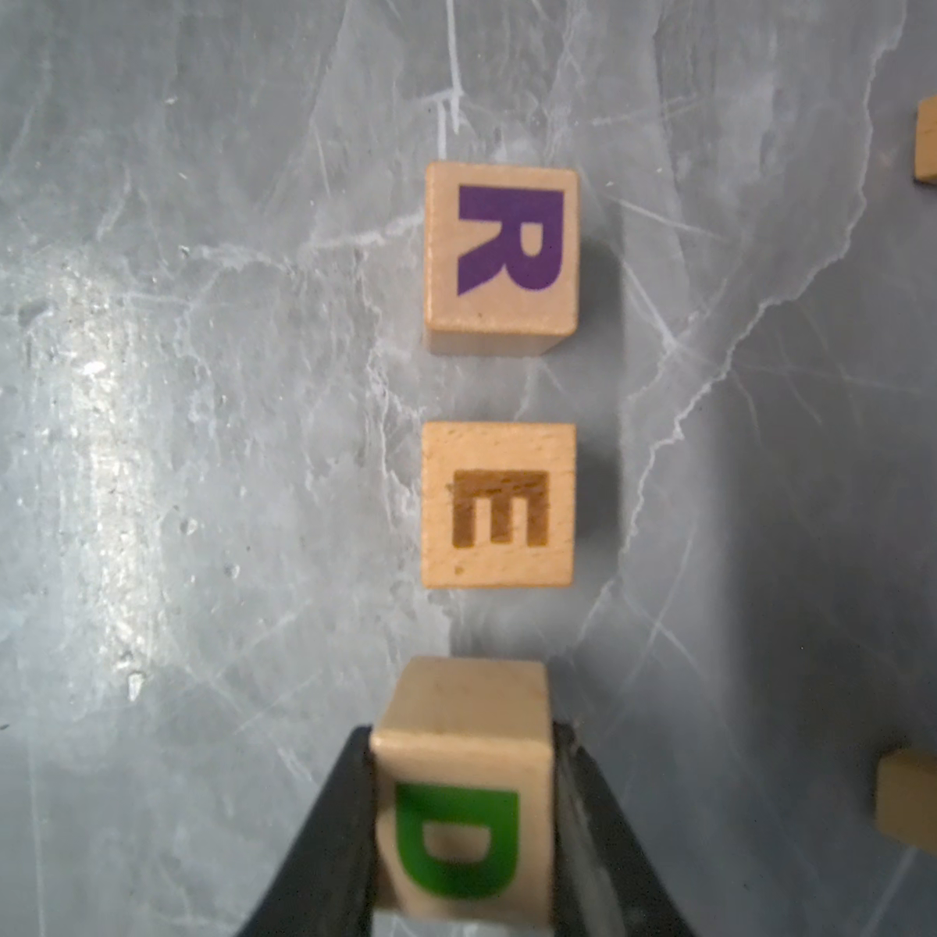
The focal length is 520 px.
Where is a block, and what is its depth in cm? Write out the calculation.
Position in the image: (503, 212)
Edge pixels: (425, 258), (579, 260)
Span in the image = sqrt((579 - 425)**2 + (260 - 258)**2) = 154 px
True span ~ 2.9 cm
Distance from the camera = focal length * true span / span in the image = 520 * 2.9 / 154 = 9.8 cm
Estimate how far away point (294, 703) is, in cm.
12.8
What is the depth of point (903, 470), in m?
0.14
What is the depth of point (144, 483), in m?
0.12
